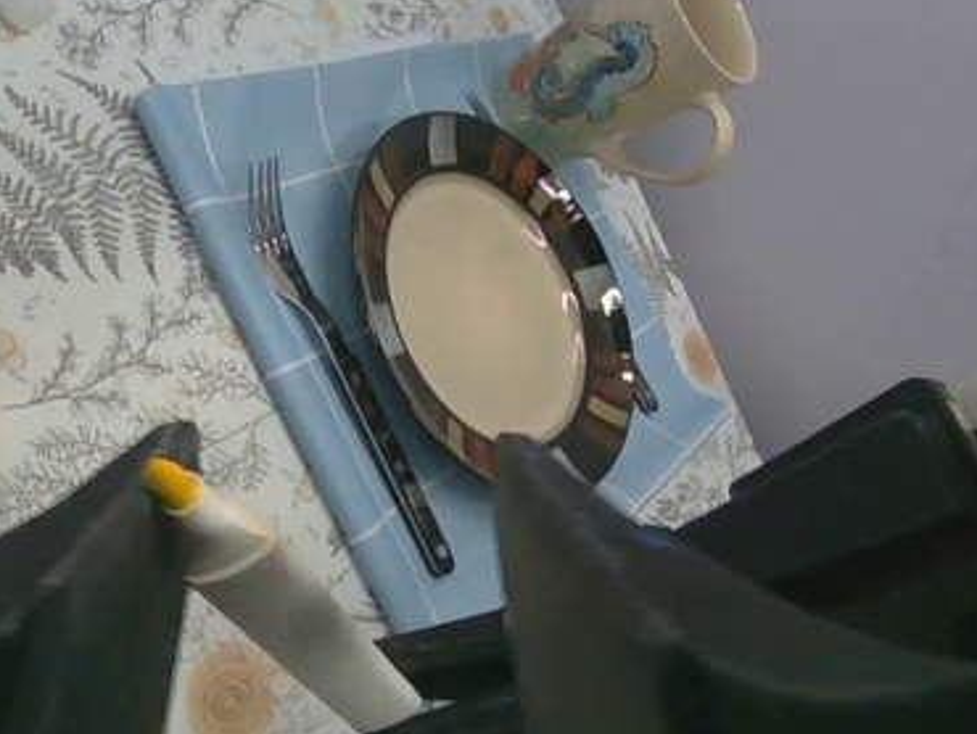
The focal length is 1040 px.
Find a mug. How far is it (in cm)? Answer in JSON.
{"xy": [664, 46], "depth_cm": 57.8}
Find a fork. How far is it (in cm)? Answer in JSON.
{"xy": [270, 238], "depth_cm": 49.0}
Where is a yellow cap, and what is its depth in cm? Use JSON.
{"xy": [170, 481], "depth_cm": 12.4}
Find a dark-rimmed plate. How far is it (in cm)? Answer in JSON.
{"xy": [492, 297], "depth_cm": 58.0}
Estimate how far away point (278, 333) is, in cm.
47.2
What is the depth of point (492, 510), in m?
0.529
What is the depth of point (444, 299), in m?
0.553
